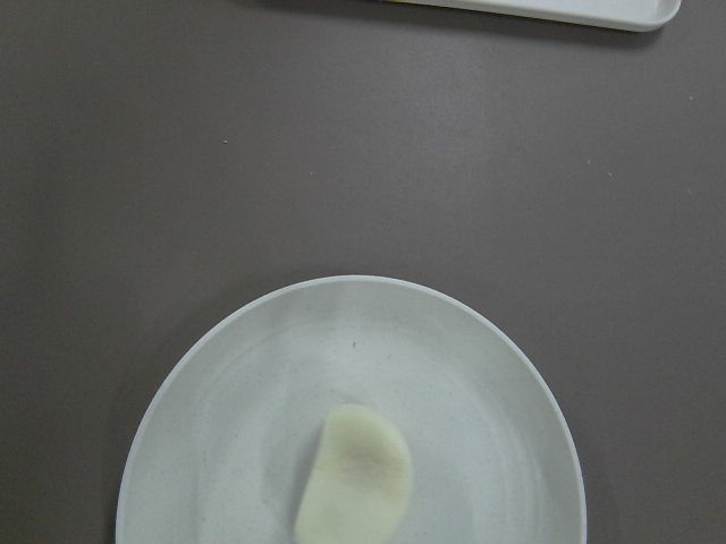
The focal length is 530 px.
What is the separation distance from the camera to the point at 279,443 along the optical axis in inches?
9.67

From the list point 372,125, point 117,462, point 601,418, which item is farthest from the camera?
point 372,125

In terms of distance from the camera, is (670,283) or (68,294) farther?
(670,283)

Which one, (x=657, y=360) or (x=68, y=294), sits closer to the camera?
(x=68, y=294)

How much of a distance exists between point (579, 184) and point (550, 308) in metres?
0.080

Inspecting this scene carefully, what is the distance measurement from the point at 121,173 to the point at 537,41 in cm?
26.2

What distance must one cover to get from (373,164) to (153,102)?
12.4 centimetres

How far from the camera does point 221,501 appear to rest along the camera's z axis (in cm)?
23.5

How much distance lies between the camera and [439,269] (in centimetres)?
28.4

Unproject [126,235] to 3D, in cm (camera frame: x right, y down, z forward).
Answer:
(-11.8, -2.0, 26.4)

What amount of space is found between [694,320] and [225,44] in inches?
12.18

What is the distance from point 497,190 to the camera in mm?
301

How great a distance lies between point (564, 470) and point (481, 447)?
1.50 inches

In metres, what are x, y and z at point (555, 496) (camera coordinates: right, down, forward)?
(0.088, 0.102, 0.242)

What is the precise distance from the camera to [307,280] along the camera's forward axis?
247mm

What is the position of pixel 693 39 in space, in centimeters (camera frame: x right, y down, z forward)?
(22.4, -16.0, 35.6)

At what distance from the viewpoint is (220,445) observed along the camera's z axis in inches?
9.44

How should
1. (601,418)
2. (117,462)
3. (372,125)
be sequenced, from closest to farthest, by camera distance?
1. (117,462)
2. (601,418)
3. (372,125)

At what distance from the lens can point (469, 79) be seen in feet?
1.048

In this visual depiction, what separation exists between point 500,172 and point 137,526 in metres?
0.252

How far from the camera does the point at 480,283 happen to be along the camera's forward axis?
11.21 inches

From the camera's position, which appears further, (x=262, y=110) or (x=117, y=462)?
(x=262, y=110)

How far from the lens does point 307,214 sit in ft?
0.922
